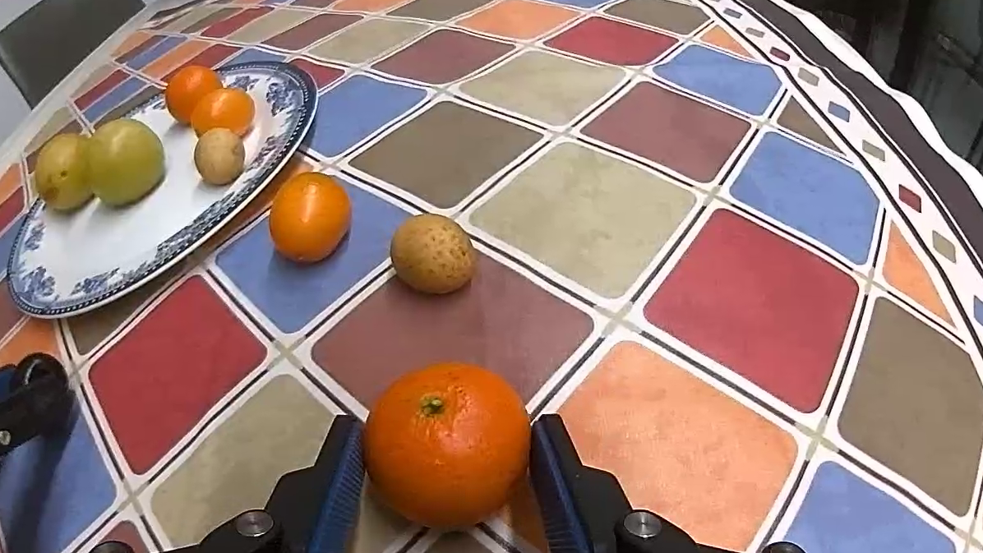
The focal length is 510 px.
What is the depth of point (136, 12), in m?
0.795
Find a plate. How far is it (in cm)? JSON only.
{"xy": [71, 262], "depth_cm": 21.7}
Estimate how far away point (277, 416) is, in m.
0.149
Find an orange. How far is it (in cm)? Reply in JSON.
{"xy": [445, 440], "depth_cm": 10.4}
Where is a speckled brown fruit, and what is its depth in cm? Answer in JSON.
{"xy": [431, 255], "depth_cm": 15.7}
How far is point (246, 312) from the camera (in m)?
0.179
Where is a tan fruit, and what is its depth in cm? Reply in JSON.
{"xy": [217, 154], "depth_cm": 21.9}
